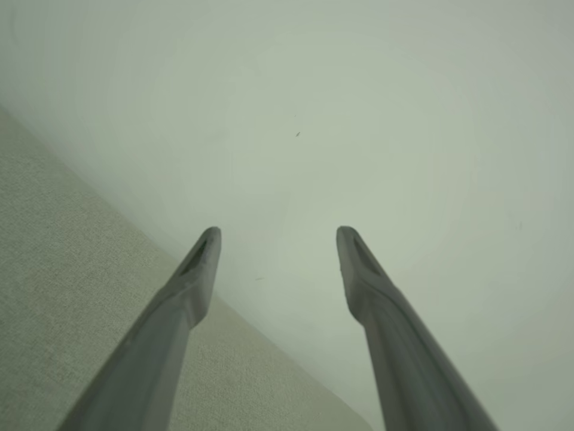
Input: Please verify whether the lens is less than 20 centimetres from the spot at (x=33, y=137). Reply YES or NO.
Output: NO
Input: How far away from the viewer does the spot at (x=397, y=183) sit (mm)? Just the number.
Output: 532
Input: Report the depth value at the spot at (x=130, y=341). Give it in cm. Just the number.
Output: 6.3
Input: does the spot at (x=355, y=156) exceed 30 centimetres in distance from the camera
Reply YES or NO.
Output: YES
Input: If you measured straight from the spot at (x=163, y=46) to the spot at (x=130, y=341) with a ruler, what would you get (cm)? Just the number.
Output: 45.2
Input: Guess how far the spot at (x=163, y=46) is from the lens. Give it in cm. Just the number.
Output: 39.8
